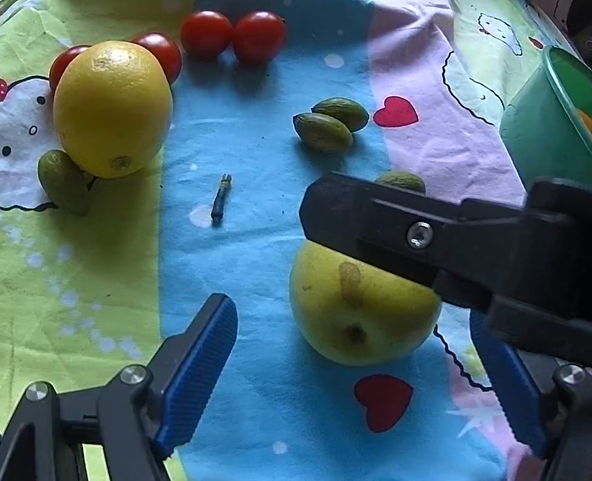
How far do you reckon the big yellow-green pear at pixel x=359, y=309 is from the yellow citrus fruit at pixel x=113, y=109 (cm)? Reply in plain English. In the real scene, the big yellow-green pear at pixel x=359, y=309 and the yellow citrus fruit at pixel x=113, y=109 are separated by 10.5 centimetres, point to point.
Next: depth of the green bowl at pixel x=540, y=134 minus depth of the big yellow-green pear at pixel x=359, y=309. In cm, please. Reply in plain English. Compared with the big yellow-green pear at pixel x=359, y=309, the green bowl at pixel x=540, y=134 is farther from the lens by 6.7 centimetres.
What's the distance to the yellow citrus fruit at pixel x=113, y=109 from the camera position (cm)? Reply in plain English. The yellow citrus fruit at pixel x=113, y=109 has a depth from the camera of 11.4 centimetres.
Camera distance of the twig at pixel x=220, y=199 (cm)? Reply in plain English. The camera depth at the twig at pixel x=220, y=199 is 15.9 centimetres.
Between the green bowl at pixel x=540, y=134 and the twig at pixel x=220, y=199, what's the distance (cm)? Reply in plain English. The Euclidean distance from the green bowl at pixel x=540, y=134 to the twig at pixel x=220, y=199 measures 17.8 centimetres.
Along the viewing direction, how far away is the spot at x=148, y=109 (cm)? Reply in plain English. Along the camera's viewing axis, the spot at x=148, y=109 is 12.3 centimetres out.
